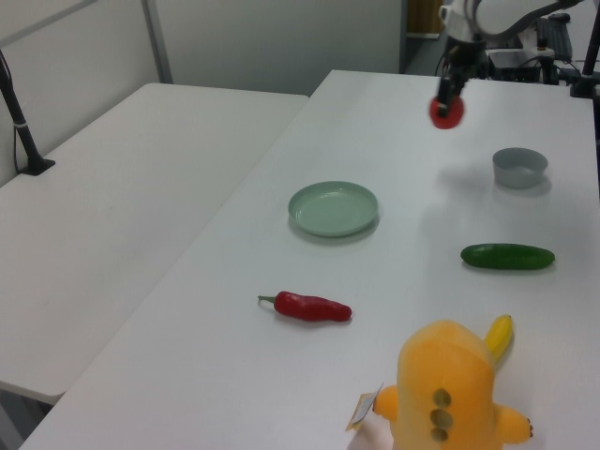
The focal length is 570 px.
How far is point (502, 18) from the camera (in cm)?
97.5
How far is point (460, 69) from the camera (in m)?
1.21
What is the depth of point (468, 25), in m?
1.11
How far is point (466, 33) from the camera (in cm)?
112.4
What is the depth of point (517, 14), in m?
0.96
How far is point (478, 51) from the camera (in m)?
1.17
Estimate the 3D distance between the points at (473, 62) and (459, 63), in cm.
3.0
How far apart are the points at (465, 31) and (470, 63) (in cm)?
7.5
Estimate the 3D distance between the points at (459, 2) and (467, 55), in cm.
10.8
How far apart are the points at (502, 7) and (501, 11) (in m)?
0.006
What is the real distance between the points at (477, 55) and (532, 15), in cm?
21.9
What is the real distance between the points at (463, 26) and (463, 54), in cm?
6.1
